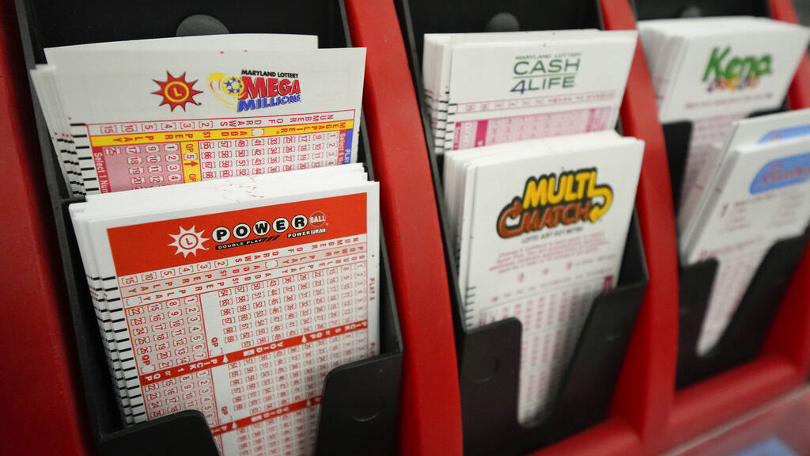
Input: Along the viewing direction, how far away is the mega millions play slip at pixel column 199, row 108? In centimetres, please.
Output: The camera is 17.7 centimeters from the mega millions play slip at pixel column 199, row 108.
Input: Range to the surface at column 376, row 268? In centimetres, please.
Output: The surface at column 376, row 268 sits about 20.5 centimeters away.
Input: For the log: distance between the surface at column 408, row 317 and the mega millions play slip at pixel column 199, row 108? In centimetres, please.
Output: 8.7 centimeters
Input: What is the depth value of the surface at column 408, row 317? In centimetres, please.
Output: Close to 20.5 centimeters.
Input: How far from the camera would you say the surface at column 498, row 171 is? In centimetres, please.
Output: 20.7 centimeters.
